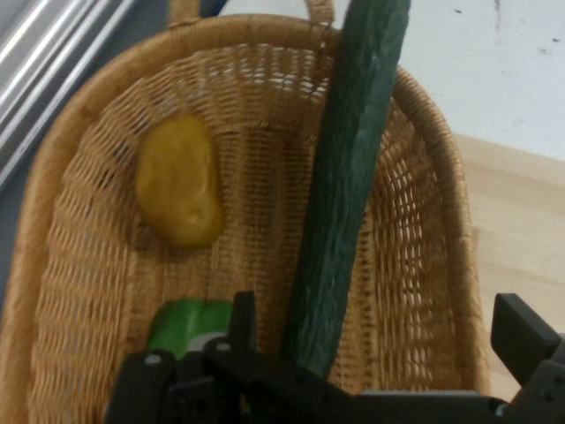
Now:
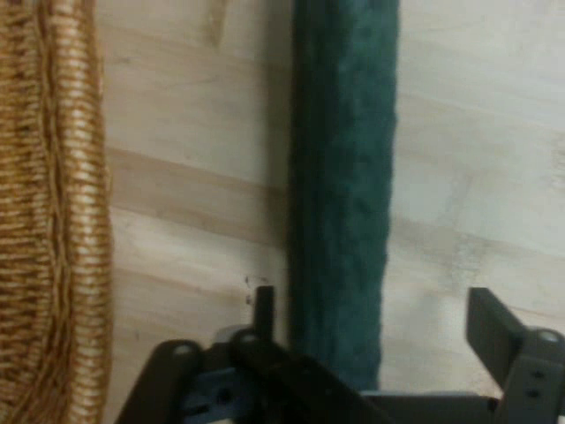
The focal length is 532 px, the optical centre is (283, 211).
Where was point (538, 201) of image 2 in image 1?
out of view
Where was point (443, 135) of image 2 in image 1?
out of view
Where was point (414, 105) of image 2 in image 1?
out of view
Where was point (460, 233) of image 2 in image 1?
out of view
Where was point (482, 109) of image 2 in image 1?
out of view
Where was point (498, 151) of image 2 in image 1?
out of view
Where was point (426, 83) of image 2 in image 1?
out of view
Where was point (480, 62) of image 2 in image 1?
out of view
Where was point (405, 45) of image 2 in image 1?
out of view
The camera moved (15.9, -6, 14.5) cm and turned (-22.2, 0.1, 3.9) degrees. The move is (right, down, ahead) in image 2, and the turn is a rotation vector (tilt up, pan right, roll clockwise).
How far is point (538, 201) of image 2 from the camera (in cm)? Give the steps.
In image 1: out of view, so can't triangulate
Depth ≈ 21.7 cm
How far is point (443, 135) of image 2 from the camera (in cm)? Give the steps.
In image 1: out of view, so can't triangulate
Depth ≈ 21.6 cm
